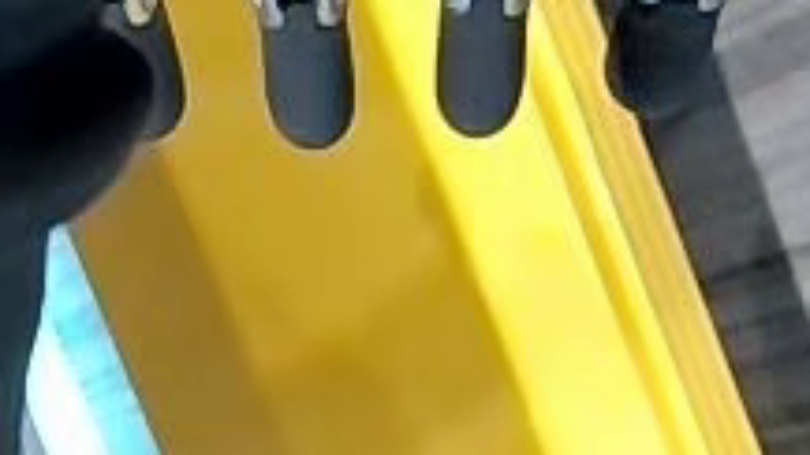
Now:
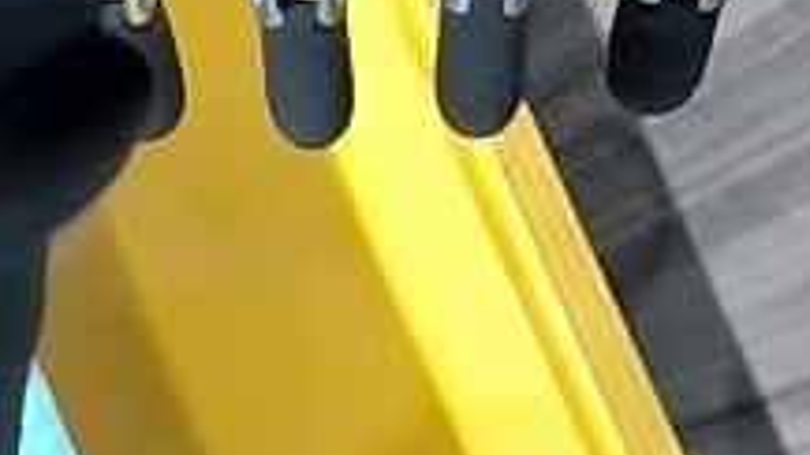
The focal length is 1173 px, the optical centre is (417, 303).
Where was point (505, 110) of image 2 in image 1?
on the gripper
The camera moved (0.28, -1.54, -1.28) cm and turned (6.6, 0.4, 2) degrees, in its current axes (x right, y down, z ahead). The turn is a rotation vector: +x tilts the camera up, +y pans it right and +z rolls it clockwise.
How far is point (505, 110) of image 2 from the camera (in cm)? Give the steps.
Same point in image 1: it moves with the camera, so can't triangulate
Depth by eye ≈ 19.6 cm
